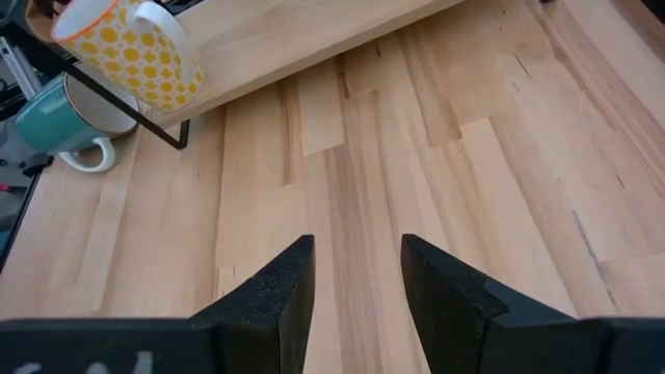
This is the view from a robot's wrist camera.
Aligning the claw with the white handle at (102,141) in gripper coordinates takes 29.5 cm to the left and 3.6 cm down.
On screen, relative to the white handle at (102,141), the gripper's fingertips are lower.
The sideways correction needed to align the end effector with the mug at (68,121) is 32.0 cm to the left.
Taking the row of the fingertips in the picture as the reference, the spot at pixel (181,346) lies below it.
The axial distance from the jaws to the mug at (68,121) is 30.0 cm.
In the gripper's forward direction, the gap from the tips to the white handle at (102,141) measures 31.5 cm.
